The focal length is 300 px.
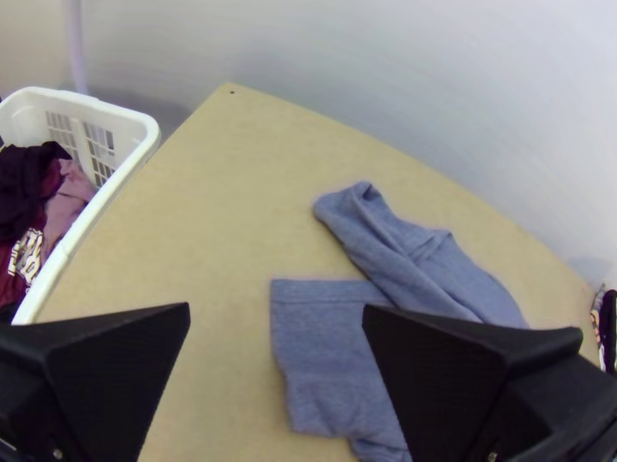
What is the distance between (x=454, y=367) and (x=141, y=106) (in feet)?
2.419

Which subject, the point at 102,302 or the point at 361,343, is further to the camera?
the point at 361,343

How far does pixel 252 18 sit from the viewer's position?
389 millimetres

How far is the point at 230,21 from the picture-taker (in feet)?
1.301

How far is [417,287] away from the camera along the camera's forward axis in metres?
0.288

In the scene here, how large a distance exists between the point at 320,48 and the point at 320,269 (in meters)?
0.360

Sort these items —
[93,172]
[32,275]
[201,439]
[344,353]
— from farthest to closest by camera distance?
[93,172] > [32,275] > [344,353] > [201,439]

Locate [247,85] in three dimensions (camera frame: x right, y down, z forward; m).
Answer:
(-0.109, -0.275, 0.501)

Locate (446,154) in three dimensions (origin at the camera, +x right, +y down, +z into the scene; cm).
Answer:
(26.7, -14.6, 51.3)

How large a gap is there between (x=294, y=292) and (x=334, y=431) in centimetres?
13.5

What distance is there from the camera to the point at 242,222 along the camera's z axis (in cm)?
30.0

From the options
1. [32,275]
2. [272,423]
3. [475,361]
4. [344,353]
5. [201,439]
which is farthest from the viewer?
[32,275]

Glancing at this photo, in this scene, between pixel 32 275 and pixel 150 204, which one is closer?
pixel 150 204

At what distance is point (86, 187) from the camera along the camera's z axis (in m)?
0.443

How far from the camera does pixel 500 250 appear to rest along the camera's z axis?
41.3 cm

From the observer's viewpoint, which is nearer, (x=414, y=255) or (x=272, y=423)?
(x=272, y=423)

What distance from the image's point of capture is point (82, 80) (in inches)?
19.70

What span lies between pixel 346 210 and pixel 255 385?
194mm

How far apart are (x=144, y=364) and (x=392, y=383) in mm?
76

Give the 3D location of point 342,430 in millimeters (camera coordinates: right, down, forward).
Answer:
(33, 165, 204)

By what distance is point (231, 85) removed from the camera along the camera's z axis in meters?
0.427

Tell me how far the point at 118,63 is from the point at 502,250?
0.835 m

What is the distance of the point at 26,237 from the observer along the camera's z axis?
31.5 centimetres
